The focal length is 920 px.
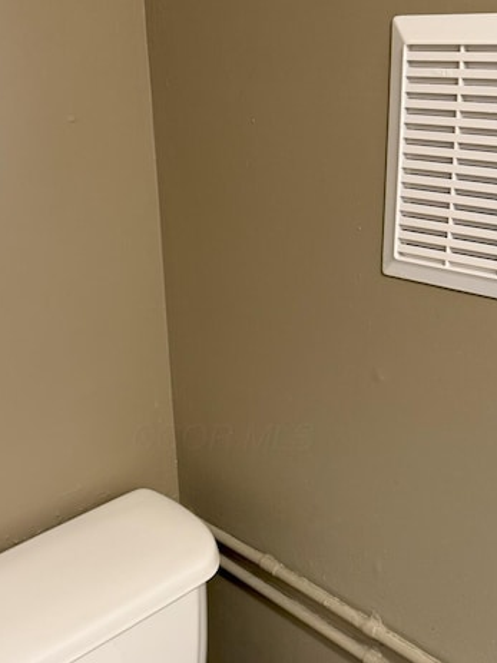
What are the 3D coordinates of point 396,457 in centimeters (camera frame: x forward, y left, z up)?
(112, -18, -16)

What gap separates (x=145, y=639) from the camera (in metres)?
1.19

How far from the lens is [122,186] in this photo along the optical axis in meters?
1.31

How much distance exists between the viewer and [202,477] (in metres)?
1.45

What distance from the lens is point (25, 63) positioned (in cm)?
116

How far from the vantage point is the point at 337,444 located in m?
1.20

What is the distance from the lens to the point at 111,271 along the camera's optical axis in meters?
1.32

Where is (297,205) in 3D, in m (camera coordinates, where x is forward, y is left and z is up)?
(1.15, -0.06, 0.15)

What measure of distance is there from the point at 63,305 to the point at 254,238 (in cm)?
28

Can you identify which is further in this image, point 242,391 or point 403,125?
point 242,391

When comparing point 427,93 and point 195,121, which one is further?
point 195,121

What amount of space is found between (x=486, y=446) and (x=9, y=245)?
64 cm

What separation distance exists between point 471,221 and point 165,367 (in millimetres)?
620

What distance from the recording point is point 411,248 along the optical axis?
3.36 feet

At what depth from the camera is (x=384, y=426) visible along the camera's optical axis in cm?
113

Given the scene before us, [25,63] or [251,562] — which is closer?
[25,63]

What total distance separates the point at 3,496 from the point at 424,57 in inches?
31.0

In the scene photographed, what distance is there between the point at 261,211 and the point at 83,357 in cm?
34

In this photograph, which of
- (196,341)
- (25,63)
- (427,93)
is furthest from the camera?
(196,341)

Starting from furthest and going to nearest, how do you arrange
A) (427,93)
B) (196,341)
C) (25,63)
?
(196,341) → (25,63) → (427,93)

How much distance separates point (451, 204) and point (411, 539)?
16.8 inches

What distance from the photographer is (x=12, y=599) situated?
114 centimetres

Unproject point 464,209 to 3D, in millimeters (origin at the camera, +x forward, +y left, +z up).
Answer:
(961, -219, 122)
